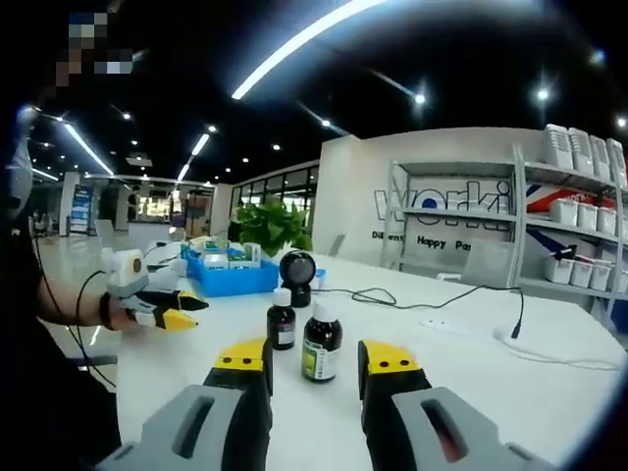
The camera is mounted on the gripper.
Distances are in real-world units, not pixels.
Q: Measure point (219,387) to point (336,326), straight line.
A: 0.188 m
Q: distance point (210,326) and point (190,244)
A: 0.544 m
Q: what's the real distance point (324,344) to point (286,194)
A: 5.144 m
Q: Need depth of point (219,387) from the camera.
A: 0.055 m
